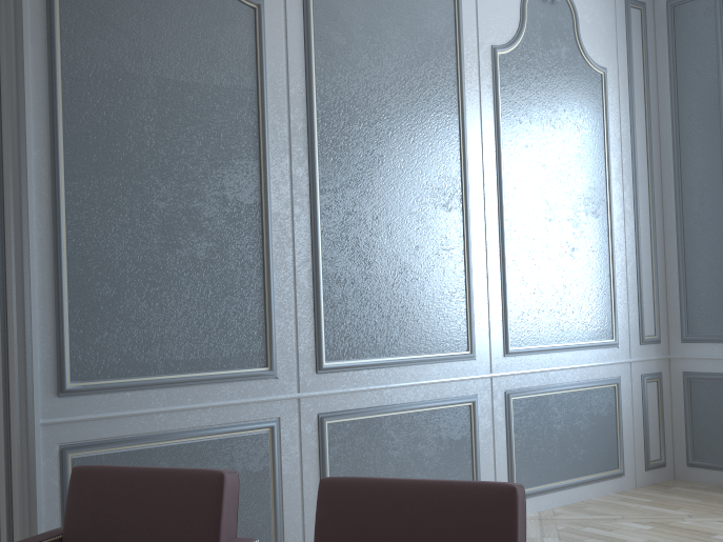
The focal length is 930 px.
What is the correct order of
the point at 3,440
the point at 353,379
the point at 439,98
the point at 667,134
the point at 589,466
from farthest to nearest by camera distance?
the point at 667,134, the point at 589,466, the point at 439,98, the point at 353,379, the point at 3,440

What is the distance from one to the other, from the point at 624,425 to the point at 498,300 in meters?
1.10

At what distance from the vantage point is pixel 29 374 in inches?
119

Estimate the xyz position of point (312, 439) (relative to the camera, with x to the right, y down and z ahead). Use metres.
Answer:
(-0.19, 0.66, 3.63)

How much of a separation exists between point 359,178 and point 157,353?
1115mm

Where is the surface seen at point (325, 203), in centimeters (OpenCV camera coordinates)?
(-14, -27, 373)

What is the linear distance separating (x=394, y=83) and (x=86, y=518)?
2332 millimetres

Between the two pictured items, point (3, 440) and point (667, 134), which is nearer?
point (3, 440)

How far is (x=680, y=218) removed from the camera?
4.93 metres

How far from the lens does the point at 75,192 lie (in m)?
3.14

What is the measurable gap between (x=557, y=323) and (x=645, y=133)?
49.2 inches

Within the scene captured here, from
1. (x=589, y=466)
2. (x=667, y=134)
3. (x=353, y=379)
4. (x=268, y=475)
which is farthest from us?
(x=667, y=134)

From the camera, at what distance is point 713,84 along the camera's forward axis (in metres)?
4.77

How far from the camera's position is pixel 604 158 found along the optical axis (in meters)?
4.76

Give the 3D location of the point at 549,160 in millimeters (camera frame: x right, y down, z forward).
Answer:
(917, -537, 4514)

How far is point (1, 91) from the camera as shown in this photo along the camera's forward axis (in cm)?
309

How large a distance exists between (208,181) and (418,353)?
3.85 feet

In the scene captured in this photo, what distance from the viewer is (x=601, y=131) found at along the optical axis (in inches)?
187

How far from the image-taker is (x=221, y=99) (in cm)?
348

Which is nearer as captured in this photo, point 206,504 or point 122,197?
point 206,504

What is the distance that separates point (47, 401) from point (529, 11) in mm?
2862

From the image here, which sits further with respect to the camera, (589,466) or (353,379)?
(589,466)

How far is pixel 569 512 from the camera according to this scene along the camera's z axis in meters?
4.31
